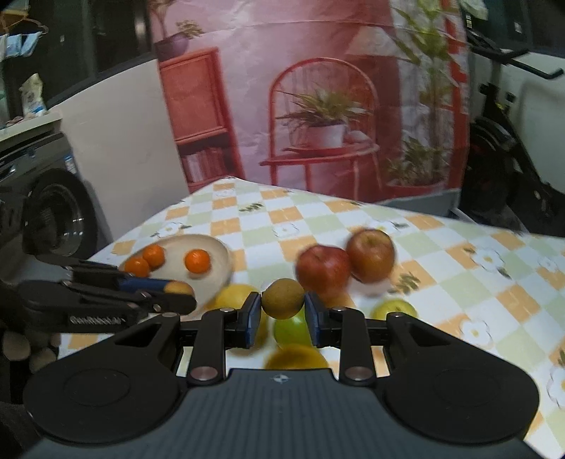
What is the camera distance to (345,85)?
798 mm

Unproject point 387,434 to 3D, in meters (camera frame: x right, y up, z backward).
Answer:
(0.020, -0.038, -0.036)

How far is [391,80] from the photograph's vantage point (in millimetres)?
799

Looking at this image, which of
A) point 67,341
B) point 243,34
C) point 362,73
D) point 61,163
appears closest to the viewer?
point 67,341

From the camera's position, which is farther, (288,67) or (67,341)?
(288,67)

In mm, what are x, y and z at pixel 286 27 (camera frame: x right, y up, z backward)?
(17, 671, -669)

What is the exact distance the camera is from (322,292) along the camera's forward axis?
261mm

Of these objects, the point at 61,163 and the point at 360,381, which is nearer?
the point at 360,381

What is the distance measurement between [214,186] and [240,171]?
0.849 feet

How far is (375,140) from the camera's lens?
919mm

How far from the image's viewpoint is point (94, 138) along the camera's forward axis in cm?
98.5

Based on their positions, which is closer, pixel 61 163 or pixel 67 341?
pixel 67 341

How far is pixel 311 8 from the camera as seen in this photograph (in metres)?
0.637

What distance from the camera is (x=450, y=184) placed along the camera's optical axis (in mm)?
1058

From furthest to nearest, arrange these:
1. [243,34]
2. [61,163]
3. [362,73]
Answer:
[61,163]
[362,73]
[243,34]

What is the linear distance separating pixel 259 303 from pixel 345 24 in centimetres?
95.8

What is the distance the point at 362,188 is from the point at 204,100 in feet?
2.221

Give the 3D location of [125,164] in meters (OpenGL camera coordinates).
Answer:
(-0.753, 0.333, -1.090)

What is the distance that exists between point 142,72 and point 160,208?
67.8 centimetres

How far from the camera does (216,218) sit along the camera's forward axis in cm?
50.6

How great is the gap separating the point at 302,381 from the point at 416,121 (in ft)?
3.635

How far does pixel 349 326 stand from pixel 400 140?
1.042 metres

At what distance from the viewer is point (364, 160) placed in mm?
955
